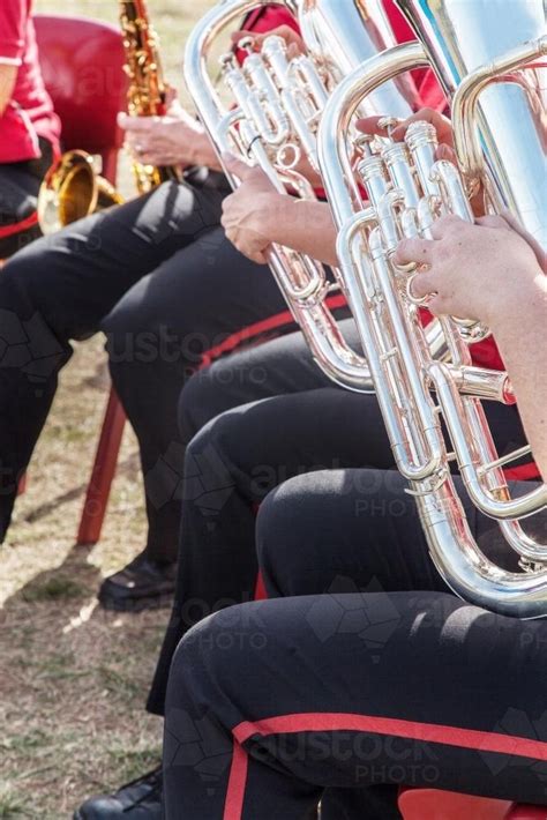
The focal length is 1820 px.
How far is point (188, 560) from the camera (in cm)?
257.2
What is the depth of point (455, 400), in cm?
218.0
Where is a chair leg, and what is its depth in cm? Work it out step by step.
Position in the image: (102, 471)
Endpoints: (87, 543), (113, 388)
Size in pixels = sqrt((113 - 87)^2 + (543 - 388)^2) = 157 px
True size: about 28.0 cm
Distance = focal length * true size / size in pixels = 1820 * 28.0 / 157 = 324.6 cm
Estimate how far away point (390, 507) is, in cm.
230.9
